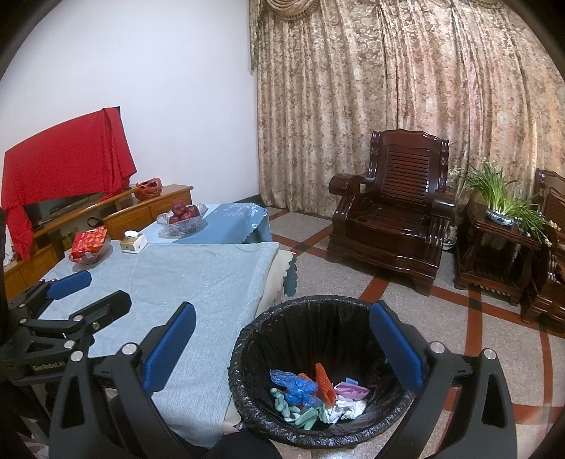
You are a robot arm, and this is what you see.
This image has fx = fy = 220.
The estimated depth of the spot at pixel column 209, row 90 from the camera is 1.9 m.
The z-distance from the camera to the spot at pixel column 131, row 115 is 1.4 m.
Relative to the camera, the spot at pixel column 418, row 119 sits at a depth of 1.4 m.
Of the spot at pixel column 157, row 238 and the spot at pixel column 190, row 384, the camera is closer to the spot at pixel column 190, row 384.
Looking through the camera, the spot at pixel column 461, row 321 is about 0.9 m away.
